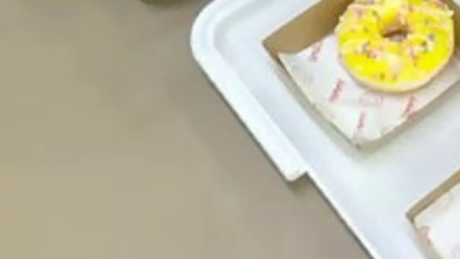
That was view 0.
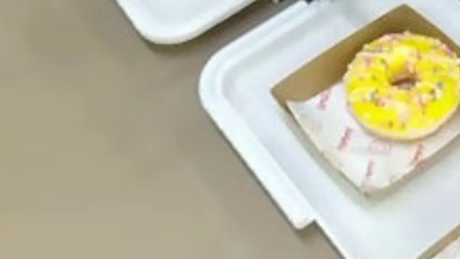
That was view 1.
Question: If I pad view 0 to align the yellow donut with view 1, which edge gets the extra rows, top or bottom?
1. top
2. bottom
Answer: 1

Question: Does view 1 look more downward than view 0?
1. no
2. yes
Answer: 1

